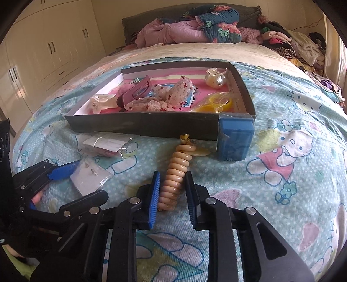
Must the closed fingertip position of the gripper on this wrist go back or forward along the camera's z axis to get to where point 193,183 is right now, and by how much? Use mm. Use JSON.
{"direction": "back", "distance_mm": 30}

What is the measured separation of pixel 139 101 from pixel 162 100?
0.04m

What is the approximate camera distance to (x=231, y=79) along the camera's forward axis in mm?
234

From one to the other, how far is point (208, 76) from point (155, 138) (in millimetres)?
164

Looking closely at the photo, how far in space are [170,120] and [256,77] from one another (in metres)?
0.28

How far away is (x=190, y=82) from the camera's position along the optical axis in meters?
0.17

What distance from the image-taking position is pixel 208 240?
0.08m

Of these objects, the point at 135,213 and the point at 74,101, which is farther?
the point at 74,101

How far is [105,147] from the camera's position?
142 mm

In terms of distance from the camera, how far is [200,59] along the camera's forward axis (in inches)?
15.89

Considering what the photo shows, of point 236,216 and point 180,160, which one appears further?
point 180,160

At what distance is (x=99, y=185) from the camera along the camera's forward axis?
12.1 centimetres

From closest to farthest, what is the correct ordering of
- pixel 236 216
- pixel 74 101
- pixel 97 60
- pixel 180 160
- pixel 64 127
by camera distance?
pixel 236 216 < pixel 180 160 < pixel 64 127 < pixel 74 101 < pixel 97 60

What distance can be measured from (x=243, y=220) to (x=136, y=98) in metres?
0.23

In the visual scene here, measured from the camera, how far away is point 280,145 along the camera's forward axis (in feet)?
0.39

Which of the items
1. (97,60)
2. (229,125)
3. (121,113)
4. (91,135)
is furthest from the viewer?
(97,60)

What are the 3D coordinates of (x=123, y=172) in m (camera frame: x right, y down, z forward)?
(-0.053, 0.033, 0.136)

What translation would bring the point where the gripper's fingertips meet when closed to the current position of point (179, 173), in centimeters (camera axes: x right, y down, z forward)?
(0.5, -0.9, -1.4)

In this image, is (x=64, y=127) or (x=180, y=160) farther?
(x=64, y=127)

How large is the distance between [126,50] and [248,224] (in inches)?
77.20

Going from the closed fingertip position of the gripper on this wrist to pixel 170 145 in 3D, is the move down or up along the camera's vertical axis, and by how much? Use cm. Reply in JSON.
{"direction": "up", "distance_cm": 3.3}

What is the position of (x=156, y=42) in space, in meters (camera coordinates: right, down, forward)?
(-0.152, -0.998, 1.059)

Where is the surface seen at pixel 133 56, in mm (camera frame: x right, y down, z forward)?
(-257, -572, 723)

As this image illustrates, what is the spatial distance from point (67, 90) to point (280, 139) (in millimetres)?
930

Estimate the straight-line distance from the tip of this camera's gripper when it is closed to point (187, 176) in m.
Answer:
0.02

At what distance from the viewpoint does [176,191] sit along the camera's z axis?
108 mm

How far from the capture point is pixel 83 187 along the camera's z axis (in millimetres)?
124
